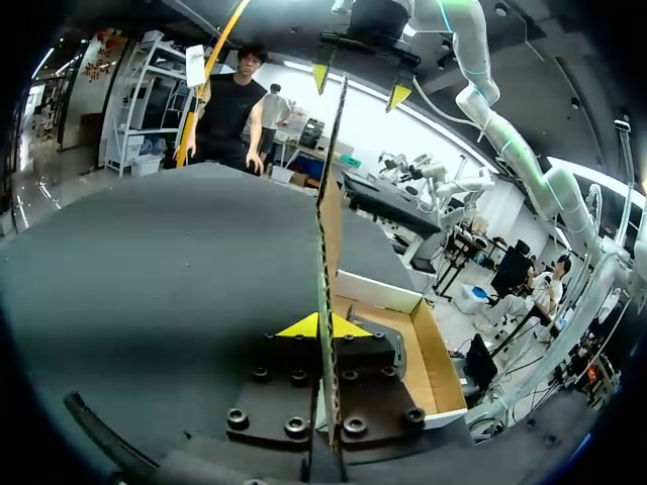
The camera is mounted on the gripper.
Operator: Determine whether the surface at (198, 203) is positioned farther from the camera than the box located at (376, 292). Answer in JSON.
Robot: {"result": true}
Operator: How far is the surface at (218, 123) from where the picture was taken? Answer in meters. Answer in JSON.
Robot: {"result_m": 1.19}
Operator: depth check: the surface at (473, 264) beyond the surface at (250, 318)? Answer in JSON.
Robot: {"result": true}
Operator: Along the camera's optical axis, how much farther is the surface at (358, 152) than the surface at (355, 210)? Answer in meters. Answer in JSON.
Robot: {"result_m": 3.04}
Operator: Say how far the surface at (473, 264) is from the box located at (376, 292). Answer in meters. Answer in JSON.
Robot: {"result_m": 5.38}
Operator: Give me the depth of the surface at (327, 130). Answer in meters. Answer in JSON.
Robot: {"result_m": 4.29}
